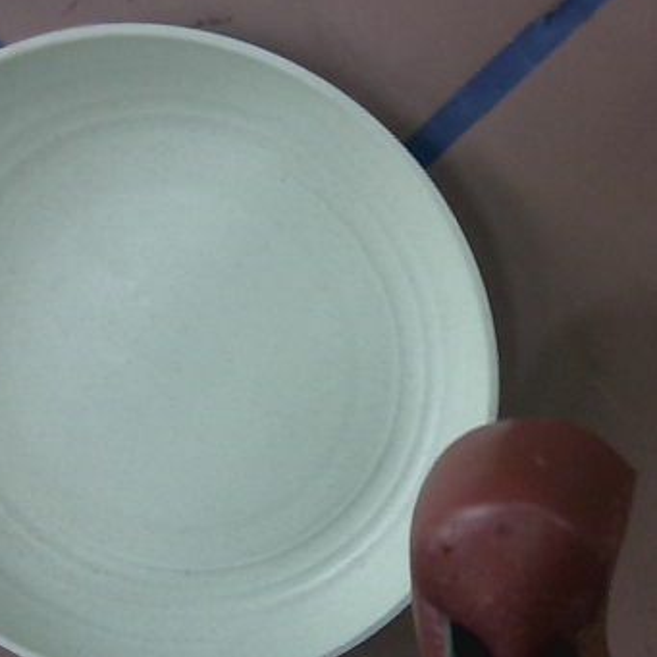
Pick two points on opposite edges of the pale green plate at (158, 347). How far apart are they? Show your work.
Actual span: about 19.3 cm
Edge pixels: (10, 649), (283, 60)
Span in the image = sqrt((283 - 10)^2 + (649 - 60)^2) = 649 px
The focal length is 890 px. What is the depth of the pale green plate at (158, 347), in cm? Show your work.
Depth = focal length * actual span / span in the image = 890 * 19.3 / 649 = 26.5 cm
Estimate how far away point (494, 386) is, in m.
0.259
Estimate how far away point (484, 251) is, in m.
0.260
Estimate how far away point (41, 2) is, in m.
0.250
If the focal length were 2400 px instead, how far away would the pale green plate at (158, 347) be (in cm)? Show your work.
Depth = focal length * actual span / span in the image = 2400 * 19.3 / 649 = 71.4 cm
